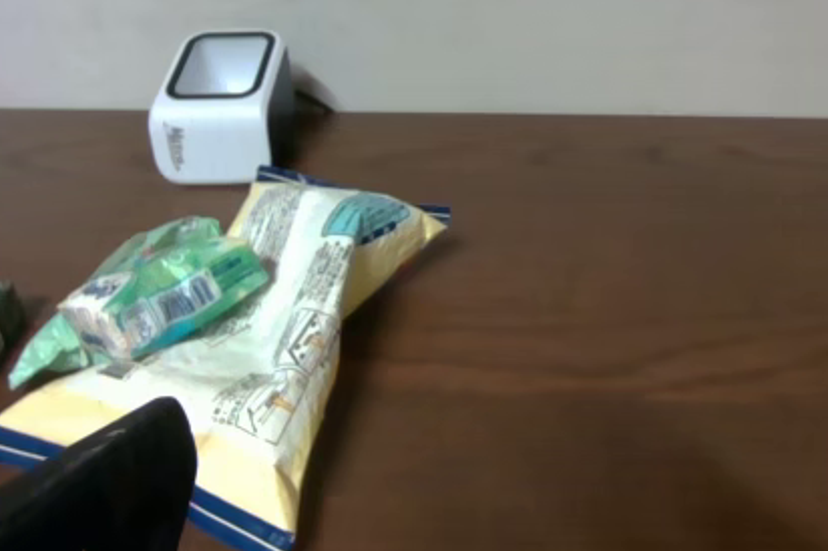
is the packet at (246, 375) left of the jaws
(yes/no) Yes.
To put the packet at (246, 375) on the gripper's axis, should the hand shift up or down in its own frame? Down.
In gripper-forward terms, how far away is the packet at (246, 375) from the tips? 14.5 cm.
